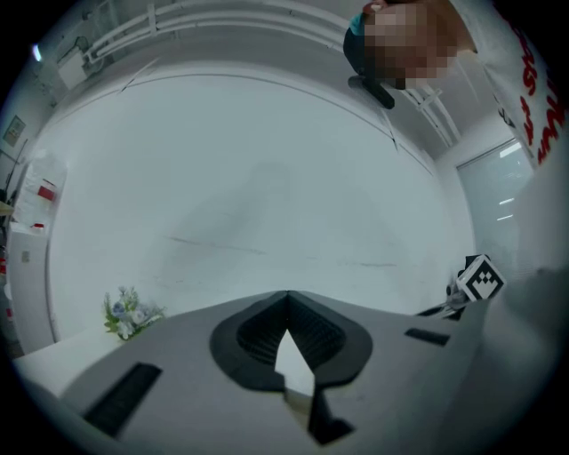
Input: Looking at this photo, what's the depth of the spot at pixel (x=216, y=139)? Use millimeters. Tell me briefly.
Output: Approximately 465 mm.
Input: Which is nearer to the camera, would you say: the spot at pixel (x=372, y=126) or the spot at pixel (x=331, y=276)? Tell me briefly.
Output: The spot at pixel (x=331, y=276), by the look of it.
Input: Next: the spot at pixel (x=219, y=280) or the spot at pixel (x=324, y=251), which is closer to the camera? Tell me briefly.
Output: The spot at pixel (x=219, y=280).
